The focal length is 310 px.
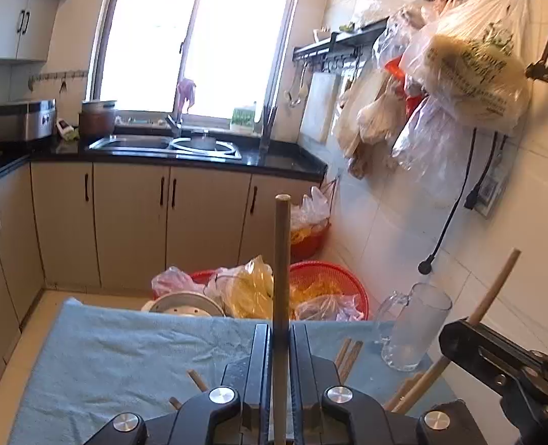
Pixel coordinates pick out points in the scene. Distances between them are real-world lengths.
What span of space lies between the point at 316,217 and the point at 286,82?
3.126 feet

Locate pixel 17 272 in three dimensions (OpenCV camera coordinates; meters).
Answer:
(-1.188, 0.193, 1.066)

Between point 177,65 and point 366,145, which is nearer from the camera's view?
point 366,145

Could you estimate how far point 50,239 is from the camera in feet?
4.256

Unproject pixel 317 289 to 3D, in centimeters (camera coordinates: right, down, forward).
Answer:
(13.7, 21.1, 96.1)

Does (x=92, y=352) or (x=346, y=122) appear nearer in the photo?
(x=92, y=352)

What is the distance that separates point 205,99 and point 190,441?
1962 millimetres

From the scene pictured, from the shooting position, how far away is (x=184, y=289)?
861 millimetres

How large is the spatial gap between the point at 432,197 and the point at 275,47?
4.976 feet

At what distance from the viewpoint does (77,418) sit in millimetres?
280

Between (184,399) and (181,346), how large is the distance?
10.3cm

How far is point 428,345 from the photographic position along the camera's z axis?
0.475 meters

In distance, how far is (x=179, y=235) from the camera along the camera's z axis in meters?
1.440

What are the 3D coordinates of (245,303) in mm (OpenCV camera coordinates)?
(-79, 219, 825)

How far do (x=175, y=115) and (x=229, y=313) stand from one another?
1292 millimetres

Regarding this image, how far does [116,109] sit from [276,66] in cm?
96.2

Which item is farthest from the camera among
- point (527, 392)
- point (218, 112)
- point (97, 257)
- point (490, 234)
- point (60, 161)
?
point (218, 112)

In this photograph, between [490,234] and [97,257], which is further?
[97,257]

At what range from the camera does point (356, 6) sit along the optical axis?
1228 millimetres

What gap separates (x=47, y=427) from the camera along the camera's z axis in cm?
24.9

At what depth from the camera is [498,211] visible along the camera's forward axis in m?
0.524

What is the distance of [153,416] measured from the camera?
324mm

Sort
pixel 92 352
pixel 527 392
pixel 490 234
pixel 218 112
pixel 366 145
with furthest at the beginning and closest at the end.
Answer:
pixel 218 112, pixel 366 145, pixel 490 234, pixel 92 352, pixel 527 392
